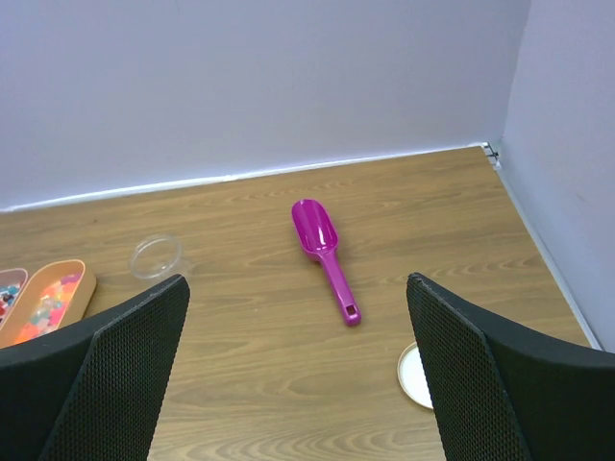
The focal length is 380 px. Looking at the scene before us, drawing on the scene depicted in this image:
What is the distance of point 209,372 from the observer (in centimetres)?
50.7

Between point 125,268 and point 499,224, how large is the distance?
0.64 metres

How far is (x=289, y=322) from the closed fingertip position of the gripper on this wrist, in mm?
406

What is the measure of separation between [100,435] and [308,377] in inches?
16.39

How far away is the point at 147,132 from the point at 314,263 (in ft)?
1.45

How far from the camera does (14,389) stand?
2.48 inches

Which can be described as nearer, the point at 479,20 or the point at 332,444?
the point at 332,444

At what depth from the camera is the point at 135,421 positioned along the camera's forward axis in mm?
105

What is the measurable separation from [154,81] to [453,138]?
22.83 inches

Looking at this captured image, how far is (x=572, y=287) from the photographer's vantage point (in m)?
0.52

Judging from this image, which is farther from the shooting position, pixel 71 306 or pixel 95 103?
pixel 95 103

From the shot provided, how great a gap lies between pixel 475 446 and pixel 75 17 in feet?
2.53

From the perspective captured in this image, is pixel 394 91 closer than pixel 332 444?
No

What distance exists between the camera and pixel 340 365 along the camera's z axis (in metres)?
0.48

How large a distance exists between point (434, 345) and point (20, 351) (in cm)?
10.7

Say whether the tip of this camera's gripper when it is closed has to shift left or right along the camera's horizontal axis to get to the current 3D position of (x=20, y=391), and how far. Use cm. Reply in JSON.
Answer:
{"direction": "left", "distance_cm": 4.4}

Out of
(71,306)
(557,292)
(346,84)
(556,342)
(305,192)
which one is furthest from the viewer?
(305,192)

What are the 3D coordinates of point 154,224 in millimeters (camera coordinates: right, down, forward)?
(-308, -16, 742)

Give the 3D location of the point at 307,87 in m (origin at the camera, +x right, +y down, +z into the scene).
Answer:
(-0.004, -0.263, 0.683)

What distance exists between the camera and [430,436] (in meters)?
0.41

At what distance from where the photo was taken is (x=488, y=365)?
82 mm

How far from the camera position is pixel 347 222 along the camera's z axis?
25.78 inches

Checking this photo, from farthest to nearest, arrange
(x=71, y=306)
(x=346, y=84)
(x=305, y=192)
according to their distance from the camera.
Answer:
1. (x=305, y=192)
2. (x=346, y=84)
3. (x=71, y=306)

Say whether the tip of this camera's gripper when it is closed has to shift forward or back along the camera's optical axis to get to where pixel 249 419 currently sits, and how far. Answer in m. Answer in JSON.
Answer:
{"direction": "forward", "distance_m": 0.307}

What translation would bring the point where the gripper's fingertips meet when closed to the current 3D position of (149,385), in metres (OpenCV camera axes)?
(-0.043, 0.027, -0.034)

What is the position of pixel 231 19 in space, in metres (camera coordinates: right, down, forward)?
(-0.127, -0.343, 0.602)

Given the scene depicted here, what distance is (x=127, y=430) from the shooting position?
100 millimetres
